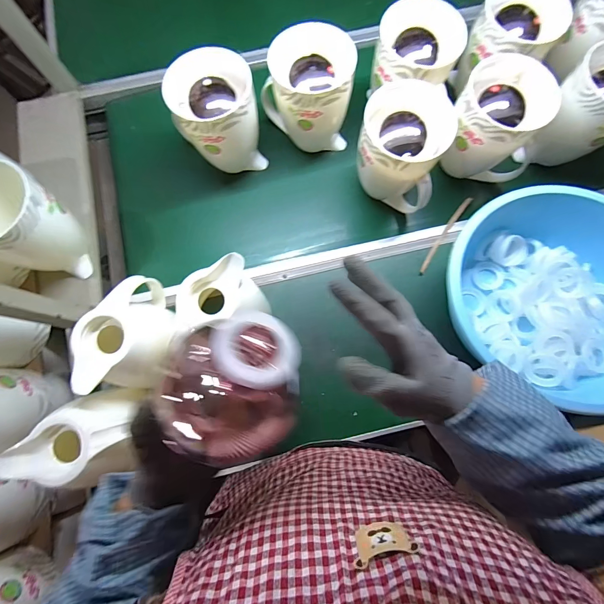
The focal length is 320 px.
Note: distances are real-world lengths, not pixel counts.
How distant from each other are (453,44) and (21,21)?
2.728 ft

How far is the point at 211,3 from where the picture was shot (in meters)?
1.199

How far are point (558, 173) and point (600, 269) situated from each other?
0.381m

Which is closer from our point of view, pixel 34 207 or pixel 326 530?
pixel 326 530

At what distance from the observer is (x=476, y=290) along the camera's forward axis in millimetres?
649

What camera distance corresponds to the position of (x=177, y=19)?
1205mm

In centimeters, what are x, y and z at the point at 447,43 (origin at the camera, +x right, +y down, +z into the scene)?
(26.8, -47.6, 59.6)

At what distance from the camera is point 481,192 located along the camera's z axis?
0.715m

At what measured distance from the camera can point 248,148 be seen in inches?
26.10

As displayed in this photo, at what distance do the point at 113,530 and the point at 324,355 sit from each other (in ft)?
1.414

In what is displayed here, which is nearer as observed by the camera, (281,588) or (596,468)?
(281,588)

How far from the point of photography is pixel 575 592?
222 mm

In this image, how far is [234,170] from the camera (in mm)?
695

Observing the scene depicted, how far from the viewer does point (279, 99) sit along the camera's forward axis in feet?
1.961

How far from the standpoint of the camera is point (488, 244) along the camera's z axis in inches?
25.29

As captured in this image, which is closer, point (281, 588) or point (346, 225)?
point (281, 588)

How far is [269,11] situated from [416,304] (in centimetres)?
131.3

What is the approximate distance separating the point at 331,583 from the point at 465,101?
69.0 cm

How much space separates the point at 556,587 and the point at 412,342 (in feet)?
0.613

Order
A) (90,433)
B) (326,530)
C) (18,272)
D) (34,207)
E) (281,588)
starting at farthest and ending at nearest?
(18,272) > (34,207) > (90,433) > (326,530) > (281,588)

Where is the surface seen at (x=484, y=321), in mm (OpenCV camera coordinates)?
(355, 37, 627)

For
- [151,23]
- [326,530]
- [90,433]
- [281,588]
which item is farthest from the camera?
[151,23]

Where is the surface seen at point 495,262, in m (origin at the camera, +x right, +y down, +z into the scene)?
(0.388, -0.079, 0.649)
